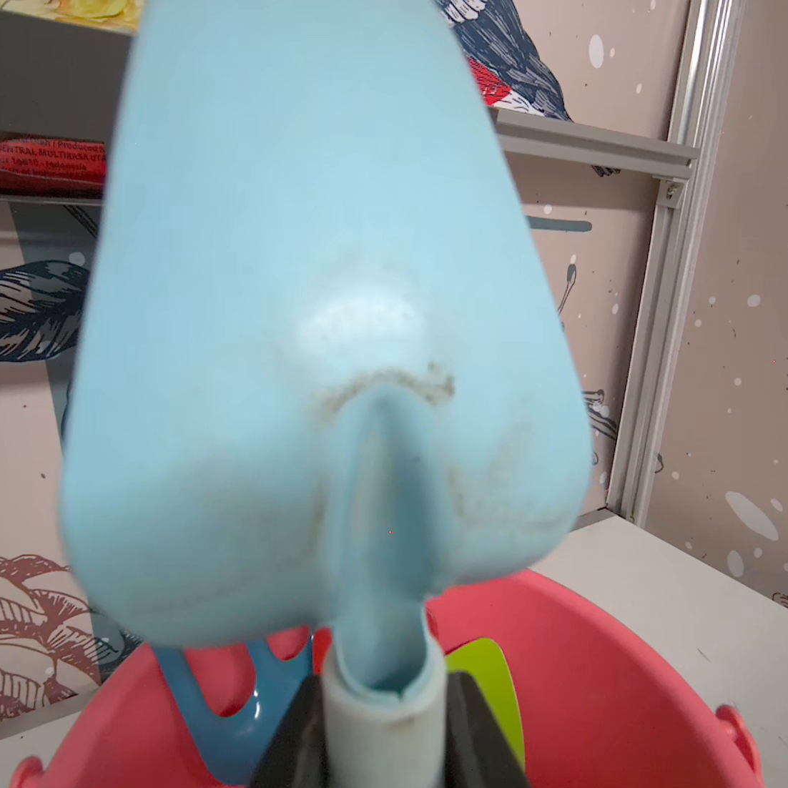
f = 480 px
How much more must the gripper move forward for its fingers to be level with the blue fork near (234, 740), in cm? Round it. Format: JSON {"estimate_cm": 5}
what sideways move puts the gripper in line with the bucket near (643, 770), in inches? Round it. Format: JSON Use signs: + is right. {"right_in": 4}
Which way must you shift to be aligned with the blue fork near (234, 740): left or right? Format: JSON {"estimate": "left"}
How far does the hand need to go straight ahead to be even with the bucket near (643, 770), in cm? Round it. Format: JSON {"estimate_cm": 4}
